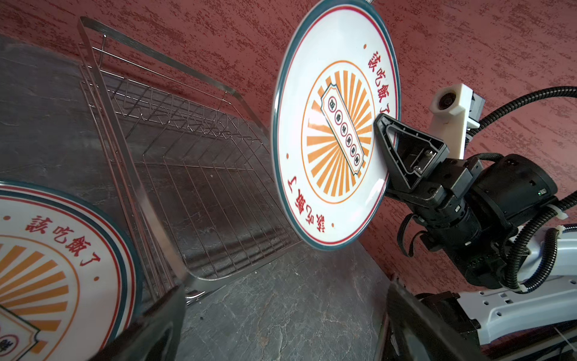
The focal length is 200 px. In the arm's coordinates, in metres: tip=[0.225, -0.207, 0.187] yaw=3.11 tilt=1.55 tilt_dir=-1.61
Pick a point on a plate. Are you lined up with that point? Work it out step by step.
Plate: at (337, 84)
Spot straight below the gripper: below the image
Offset right in the image ≈ -0.014 m
Offset up in the image ≈ 0.109 m
Image right, in the arm's axes = (cos(yaw), sin(yaw)) = (cos(3.11), sin(3.11)) = (-1.000, 0.032)
Image up, in the arm's axes = (-sin(yaw), cos(yaw)) = (-0.032, -1.000)
Move = offset right * image right + offset up * image up = -0.014 * (-1.000, 0.032) + 0.109 * (-0.032, -1.000) = (0.011, -0.109) m
Goal = tip + move = (0.225, -0.207) + (0.011, -0.109) = (0.236, -0.316) m
Distance to move = sqrt(0.011^2 + (-0.109)^2) = 0.110 m
Lined up (within 0.02 m)? 0.110 >= 0.02, so no
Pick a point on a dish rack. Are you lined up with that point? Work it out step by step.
Dish rack: at (223, 223)
Spot straight below the gripper: below the image
Offset right in the image ≈ 0.000 m
Offset up in the image ≈ 0.218 m
Image right, in the arm's axes = (cos(yaw), sin(yaw)) = (cos(3.11), sin(3.11)) = (-1.000, 0.032)
Image up, in the arm's axes = (-sin(yaw), cos(yaw)) = (-0.032, -1.000)
Move = offset right * image right + offset up * image up = 0.000 * (-1.000, 0.032) + 0.218 * (-0.032, -1.000) = (-0.007, -0.218) m
Goal = tip + move = (0.225, -0.207) + (-0.007, -0.218) = (0.218, -0.425) m
Distance to move = sqrt((-0.007)^2 + (-0.218)^2) = 0.218 m
Lined up (within 0.02 m)? 0.218 >= 0.02, so no
